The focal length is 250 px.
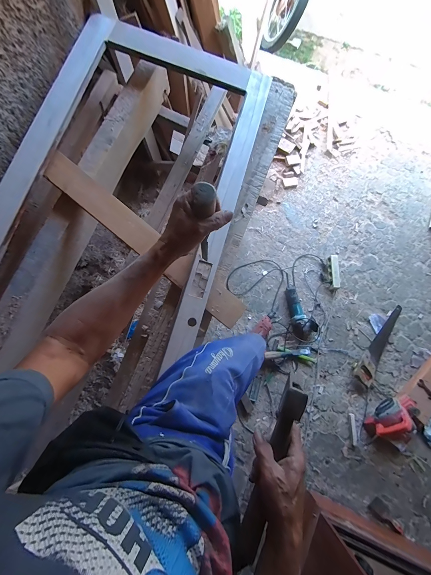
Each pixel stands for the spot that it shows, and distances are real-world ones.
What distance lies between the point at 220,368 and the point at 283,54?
2.40m

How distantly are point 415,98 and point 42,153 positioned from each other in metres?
2.56

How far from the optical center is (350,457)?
4.027ft

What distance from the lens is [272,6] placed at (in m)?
1.72

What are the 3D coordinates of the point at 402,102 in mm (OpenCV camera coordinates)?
(1395, -1386, 1844)

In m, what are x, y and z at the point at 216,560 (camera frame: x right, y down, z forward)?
(0.001, 0.331, 0.299)

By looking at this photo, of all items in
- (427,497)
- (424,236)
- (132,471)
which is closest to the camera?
(132,471)

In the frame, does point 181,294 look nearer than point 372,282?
Yes

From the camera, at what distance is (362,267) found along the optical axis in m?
1.46

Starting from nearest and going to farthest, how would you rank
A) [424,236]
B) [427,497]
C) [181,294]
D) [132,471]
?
[132,471] → [181,294] → [427,497] → [424,236]

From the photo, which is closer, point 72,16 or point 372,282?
point 72,16

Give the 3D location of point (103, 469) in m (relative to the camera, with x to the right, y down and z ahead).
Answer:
(-0.159, 0.259, 0.352)

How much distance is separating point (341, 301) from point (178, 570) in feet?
4.60

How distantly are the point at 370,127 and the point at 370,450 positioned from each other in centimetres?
196.6

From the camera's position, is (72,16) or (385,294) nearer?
(72,16)

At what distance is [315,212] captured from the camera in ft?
5.01

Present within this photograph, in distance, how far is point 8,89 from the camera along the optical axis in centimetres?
67.0

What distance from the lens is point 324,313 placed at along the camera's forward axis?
1391mm

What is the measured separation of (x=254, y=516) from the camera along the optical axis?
38.2 centimetres

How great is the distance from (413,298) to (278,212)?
0.93 meters

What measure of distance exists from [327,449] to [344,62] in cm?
264.5

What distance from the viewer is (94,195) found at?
2.211ft

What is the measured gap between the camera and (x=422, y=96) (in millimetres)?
1871
